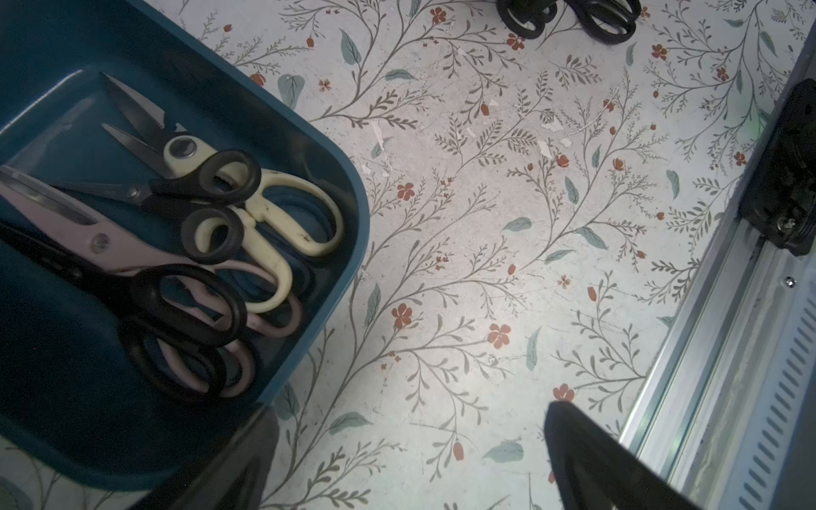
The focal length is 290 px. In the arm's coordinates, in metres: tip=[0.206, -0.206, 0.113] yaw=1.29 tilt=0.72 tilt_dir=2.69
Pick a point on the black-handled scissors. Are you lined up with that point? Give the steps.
Black-handled scissors: at (162, 197)
Where the gripper would land if it went straight down: (385, 371)
Offset right in the picture: about -0.134 m
Offset up in the picture: about 0.096 m
Picture right, in the arm's axes = (cos(yaw), sin(yaw)) = (cos(1.29), sin(1.29)) = (0.277, 0.961)
Picture up, in the arm's axes = (-sin(yaw), cos(yaw)) = (-0.961, 0.277)
Move = offset right * picture right + offset up * picture up = -0.134 * (0.277, 0.961) + 0.096 * (-0.961, 0.277) = (-0.129, -0.102) m
New position = tip + move = (0.206, -0.206) + (-0.129, -0.102) = (0.077, -0.308) m
Distance to move = sqrt((-0.129)^2 + (-0.102)^2) = 0.164 m
Lined up (within 0.02 m)? 0.164 >= 0.02, so no
